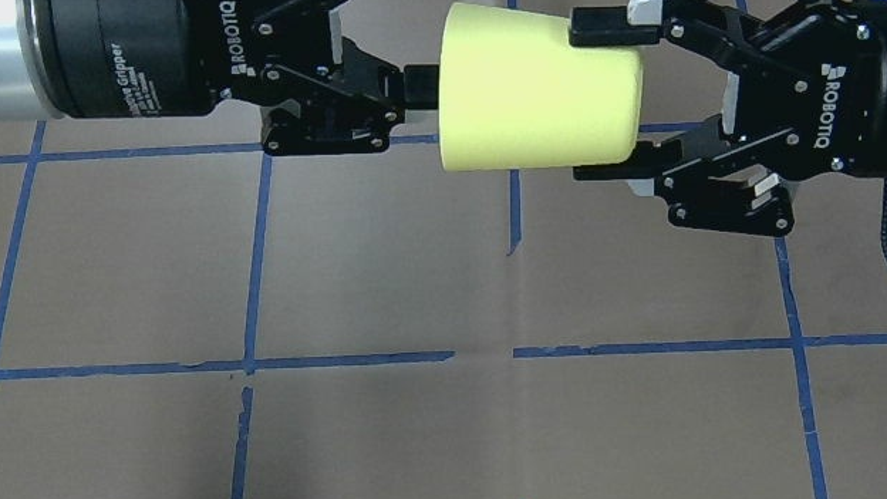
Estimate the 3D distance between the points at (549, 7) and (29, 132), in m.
0.55
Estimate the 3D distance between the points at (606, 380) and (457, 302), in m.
0.15
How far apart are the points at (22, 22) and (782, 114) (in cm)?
30.7
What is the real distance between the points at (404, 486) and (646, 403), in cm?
21.9
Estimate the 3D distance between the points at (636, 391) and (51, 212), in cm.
59.8
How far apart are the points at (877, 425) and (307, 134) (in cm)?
58.0
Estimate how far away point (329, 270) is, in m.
0.94
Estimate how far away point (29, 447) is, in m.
0.87
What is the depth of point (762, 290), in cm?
89.9
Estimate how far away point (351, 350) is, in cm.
89.7
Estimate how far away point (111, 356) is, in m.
0.90
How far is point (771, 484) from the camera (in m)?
0.82
